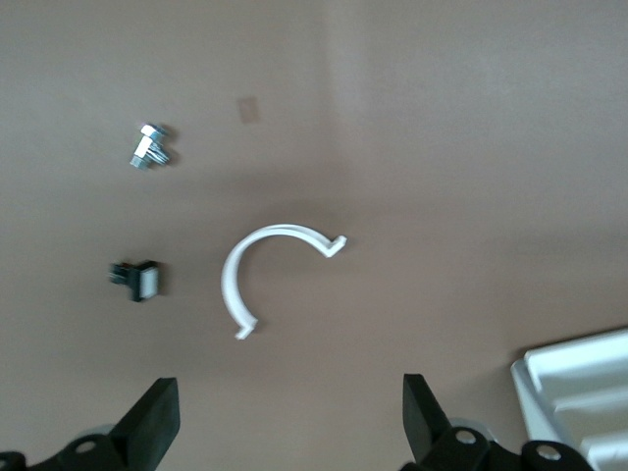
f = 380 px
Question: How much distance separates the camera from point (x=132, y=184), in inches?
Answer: Point (x=132, y=184) sits about 19 in away.

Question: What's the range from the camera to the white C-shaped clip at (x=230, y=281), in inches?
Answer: 20 in from the camera.

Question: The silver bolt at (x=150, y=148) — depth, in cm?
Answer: Maybe 46 cm.

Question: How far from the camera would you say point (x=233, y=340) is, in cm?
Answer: Roughly 54 cm from the viewpoint.

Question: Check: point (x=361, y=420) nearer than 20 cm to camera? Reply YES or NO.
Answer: NO

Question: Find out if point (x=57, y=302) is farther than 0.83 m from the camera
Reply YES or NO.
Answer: NO

